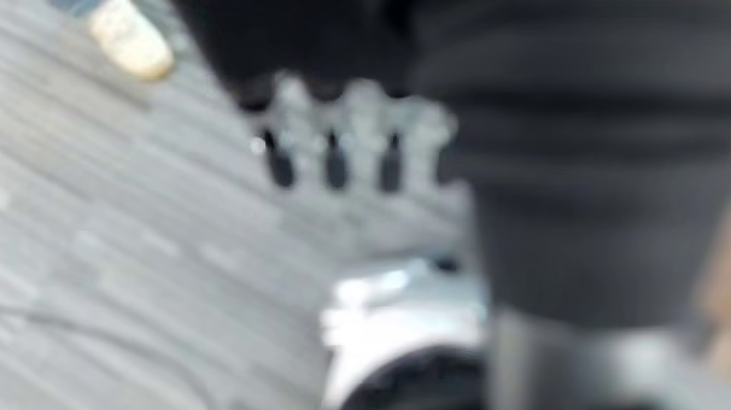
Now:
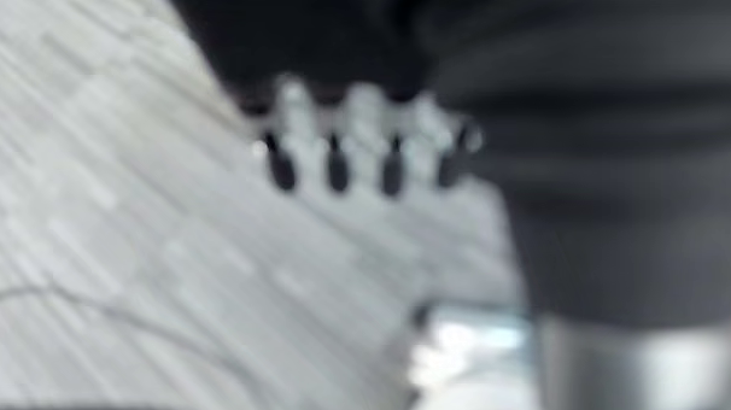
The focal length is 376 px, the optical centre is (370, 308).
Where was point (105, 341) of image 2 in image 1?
[38, 348]
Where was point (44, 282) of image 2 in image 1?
out of view
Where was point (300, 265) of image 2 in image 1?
[226, 238]
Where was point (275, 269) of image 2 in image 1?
[200, 246]
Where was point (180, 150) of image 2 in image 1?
[65, 128]
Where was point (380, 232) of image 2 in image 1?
[301, 191]
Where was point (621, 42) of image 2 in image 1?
on the gripper
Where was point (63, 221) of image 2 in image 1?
out of view
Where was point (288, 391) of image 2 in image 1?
[239, 363]
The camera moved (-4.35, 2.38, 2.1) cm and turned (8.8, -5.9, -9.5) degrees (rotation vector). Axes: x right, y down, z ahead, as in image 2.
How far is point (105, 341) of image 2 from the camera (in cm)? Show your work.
Same point in image 1: (38, 348)
Lens distortion: small
Without the rotation = (38, 348) rotated by (-8.8, 5.9, 9.5) degrees = (90, 352)
Shift in x = 90 - 105 = -15 px
Pixels from centre = 90 - 370 = -280 px
Depth = (focal length * move right - pixels from centre * move ahead) / shift = (376 * (-4.35) - (-280) * 2.1) / (-15) = (-1635.6 - (-588)) / (-15) = -1047.6 / (-15) = 69.8 cm
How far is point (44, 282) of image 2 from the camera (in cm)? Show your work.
Same point in image 1: out of view, so can't triangulate
Depth by eye ~ 73.0 cm
